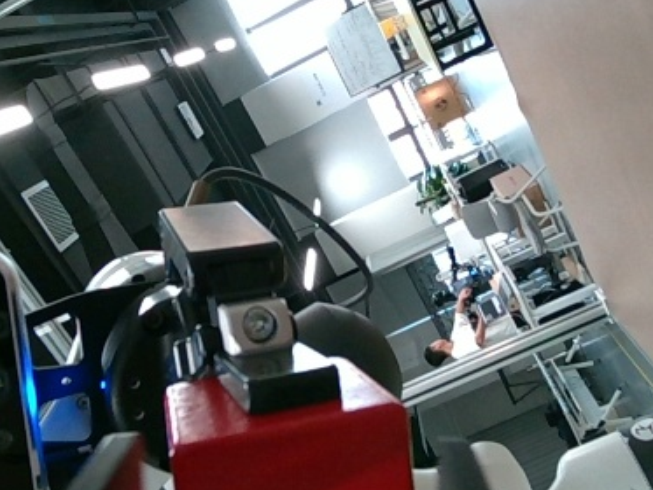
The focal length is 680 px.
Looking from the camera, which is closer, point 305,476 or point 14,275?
point 305,476

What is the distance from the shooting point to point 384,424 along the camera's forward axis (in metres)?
0.157

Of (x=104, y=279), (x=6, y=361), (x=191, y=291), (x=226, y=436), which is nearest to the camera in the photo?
(x=226, y=436)

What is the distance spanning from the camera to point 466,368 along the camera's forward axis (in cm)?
166.8

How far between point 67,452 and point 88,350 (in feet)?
0.131

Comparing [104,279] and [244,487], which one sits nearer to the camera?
[244,487]

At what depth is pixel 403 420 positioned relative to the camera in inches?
6.22

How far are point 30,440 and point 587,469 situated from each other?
0.785 m

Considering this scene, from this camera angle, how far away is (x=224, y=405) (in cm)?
16.6

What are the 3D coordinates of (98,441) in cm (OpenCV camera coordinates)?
(-9.1, 7.9, 27.6)

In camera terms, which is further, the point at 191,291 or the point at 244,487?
the point at 191,291

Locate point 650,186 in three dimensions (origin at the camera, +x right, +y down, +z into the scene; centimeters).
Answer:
(39.0, -7.1, 80.4)

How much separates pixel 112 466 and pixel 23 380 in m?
0.120

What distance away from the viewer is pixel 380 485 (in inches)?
6.20

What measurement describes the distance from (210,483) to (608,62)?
0.726 m

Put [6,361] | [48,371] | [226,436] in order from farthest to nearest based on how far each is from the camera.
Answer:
[48,371] > [6,361] > [226,436]

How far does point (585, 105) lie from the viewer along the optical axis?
0.912 meters

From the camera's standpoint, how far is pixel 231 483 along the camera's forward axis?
5.92 inches

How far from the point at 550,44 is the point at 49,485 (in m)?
0.880

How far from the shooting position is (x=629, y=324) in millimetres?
1335

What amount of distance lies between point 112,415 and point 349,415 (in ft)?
0.462

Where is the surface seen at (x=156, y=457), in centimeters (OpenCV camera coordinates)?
(-6.6, 8.3, 26.8)

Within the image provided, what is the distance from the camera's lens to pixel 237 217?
8.37 inches
